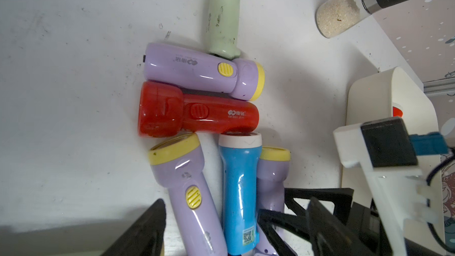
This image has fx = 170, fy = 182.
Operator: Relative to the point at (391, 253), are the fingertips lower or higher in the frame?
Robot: higher
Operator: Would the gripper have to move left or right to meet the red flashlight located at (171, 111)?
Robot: left
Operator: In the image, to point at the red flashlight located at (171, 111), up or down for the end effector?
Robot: up
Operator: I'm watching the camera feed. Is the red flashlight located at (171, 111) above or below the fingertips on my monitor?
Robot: above
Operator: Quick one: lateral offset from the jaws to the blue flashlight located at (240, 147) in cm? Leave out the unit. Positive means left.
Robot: -0.5
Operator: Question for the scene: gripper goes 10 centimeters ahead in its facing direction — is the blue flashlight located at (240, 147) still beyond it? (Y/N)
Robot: N
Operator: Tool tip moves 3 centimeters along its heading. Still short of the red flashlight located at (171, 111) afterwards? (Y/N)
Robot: Y
